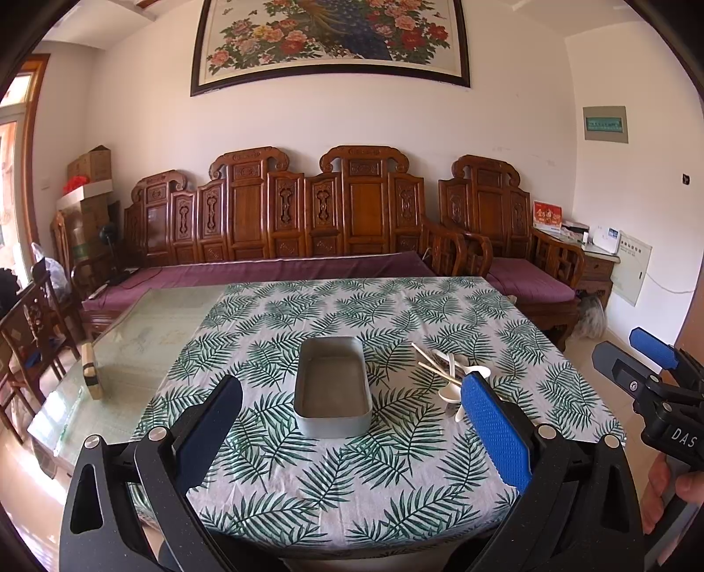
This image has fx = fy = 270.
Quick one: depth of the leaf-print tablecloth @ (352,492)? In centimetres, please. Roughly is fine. Roughly 30 centimetres.
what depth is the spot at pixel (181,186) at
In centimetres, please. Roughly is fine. 140 centimetres.
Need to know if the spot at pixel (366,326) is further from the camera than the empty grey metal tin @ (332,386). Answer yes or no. Yes.
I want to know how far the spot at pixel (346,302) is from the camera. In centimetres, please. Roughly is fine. I'd say 80 centimetres.
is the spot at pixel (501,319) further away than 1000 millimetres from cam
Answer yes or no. No.
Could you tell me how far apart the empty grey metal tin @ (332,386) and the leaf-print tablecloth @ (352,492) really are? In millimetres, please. It comes to 218 millimetres.
